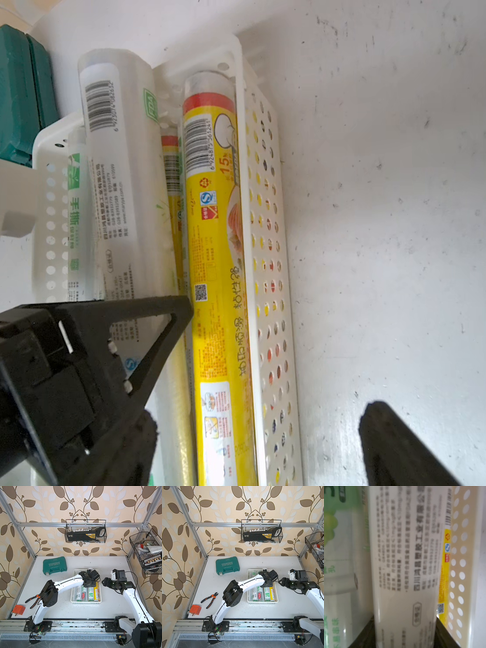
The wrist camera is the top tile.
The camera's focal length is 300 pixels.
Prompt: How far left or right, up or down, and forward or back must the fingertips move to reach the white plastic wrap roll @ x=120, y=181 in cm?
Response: The white plastic wrap roll @ x=120, y=181 is 8.5 cm left, 4.4 cm up and 12.9 cm forward.

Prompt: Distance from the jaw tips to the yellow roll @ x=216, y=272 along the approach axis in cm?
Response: About 11.7 cm, forward only.

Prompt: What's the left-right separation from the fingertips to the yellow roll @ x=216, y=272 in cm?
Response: I'd say 2.4 cm left.

